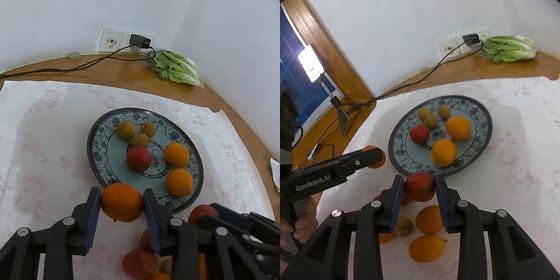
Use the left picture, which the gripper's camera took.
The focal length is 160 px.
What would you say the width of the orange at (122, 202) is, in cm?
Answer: I'd say 3.1 cm.
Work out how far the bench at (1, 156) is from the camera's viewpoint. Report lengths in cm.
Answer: The bench at (1, 156) sits about 15.7 cm away.
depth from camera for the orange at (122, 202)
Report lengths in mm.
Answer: The depth is 103 mm.
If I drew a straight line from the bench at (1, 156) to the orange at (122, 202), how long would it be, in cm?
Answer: Somewhere around 16.7 cm.
